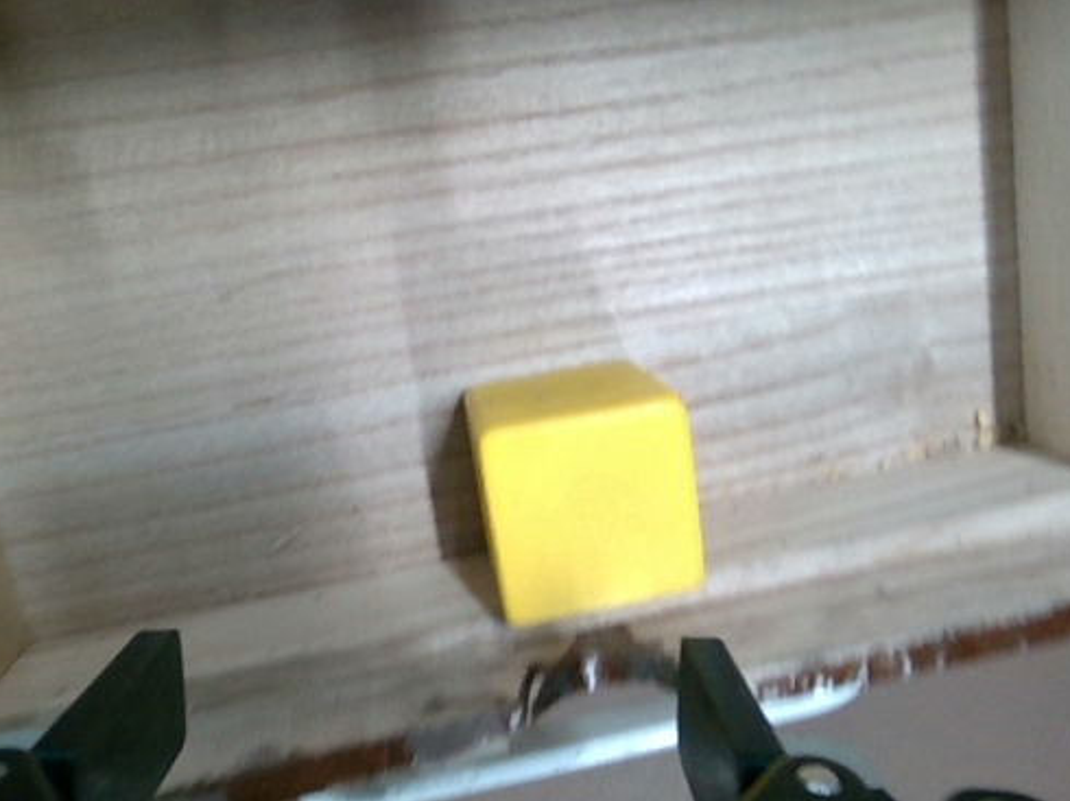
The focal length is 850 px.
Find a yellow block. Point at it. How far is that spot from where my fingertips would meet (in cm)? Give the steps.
Where the fingertips would meet: pixel (439, 657), depth ≈ 16.4 cm
Yellow block: pixel (584, 450), depth ≈ 19.6 cm
Forward = object depth − fingertip depth = 19.6 − 16.4 = 3.2 cm
Right of the fingertips ≈ 3.1 cm
Down from the fingertips ≈ -3.7 cm
Total distance = √(forward² + right² + down²) = √(3.2² + 3.1² + (-3.7)²) = 5.8 cm
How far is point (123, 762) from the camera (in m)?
0.126
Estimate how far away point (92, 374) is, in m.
0.226
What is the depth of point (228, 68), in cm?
21.7
